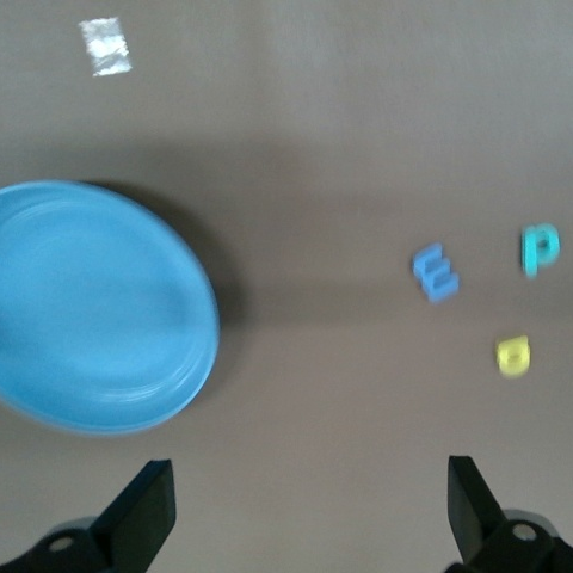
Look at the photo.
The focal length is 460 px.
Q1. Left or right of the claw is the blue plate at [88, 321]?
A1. Left

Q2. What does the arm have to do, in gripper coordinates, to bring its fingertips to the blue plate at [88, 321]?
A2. Left 0.185 m, up 0.023 m, forward 0.191 m

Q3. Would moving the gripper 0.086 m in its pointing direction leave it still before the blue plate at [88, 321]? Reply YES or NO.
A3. YES

